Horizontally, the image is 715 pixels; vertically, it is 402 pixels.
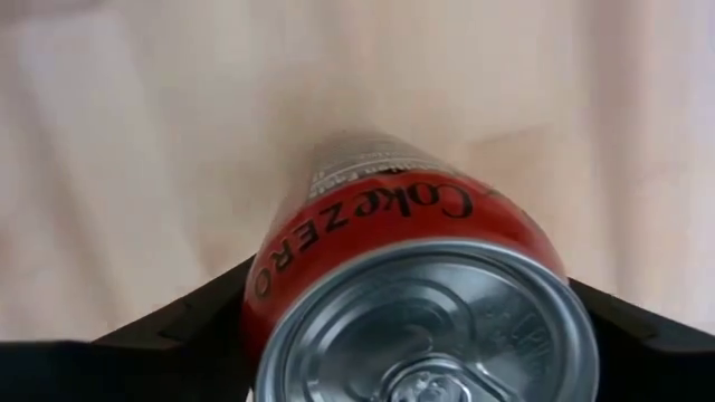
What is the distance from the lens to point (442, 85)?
17.1 cm

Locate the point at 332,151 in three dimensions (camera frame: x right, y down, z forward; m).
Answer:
(-0.011, -0.023, 0.164)

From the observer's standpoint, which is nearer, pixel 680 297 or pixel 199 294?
pixel 199 294

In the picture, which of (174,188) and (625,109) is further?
(625,109)

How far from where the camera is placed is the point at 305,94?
0.533 feet

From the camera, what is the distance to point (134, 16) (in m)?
0.145

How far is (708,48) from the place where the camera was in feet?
0.617

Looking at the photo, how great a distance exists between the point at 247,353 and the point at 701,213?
0.267 meters

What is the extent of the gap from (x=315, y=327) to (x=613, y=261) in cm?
21.7

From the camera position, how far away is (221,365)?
0.071m

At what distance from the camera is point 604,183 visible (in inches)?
7.78

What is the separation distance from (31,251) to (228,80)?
4.59 inches

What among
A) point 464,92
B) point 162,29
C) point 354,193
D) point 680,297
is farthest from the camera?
point 680,297

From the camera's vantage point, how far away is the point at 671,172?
20.2 centimetres

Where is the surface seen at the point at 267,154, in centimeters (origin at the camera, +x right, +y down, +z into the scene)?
(-4.1, -2.2, 16.6)

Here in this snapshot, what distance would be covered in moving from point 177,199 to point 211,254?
0.030 meters

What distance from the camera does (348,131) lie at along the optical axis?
169mm

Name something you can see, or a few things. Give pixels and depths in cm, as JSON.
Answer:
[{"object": "red Coke Zero can", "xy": [413, 292], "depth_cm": 6.4}]
